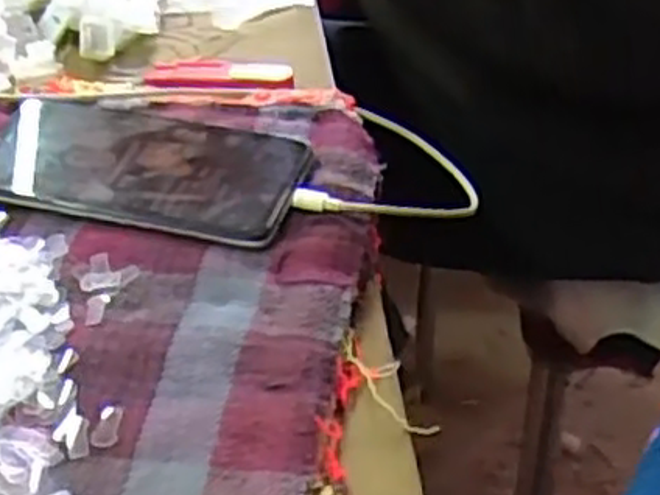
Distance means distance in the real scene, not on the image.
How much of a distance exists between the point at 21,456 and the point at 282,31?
0.34m

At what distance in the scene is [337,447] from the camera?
1.265 feet

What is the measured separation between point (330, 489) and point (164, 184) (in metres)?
0.18

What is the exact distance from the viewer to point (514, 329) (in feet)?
4.75

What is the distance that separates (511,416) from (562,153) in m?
0.74

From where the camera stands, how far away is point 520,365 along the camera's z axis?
1.41 meters

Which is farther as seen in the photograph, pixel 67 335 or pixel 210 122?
pixel 210 122

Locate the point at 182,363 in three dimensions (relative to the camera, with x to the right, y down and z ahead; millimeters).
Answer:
(-59, 47, 409)

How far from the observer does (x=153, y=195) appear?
479 millimetres

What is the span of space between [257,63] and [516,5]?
0.569ft

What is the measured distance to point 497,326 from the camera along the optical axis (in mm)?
1443

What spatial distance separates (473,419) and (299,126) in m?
0.88

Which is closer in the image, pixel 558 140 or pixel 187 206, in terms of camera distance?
pixel 187 206

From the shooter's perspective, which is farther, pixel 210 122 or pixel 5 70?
pixel 5 70

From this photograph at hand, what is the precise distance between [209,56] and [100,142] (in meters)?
0.12

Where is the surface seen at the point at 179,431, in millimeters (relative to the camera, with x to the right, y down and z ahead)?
(-57, 70, 384)

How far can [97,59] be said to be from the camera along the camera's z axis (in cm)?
61.9

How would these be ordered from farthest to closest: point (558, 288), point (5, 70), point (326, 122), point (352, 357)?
1. point (558, 288)
2. point (5, 70)
3. point (326, 122)
4. point (352, 357)

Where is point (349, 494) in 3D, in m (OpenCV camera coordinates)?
(0.007, 0.092, 0.373)

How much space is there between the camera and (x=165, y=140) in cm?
50.5

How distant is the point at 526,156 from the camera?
25.80 inches

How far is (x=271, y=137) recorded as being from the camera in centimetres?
50.5

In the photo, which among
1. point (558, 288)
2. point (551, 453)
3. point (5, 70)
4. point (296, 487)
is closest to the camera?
point (296, 487)
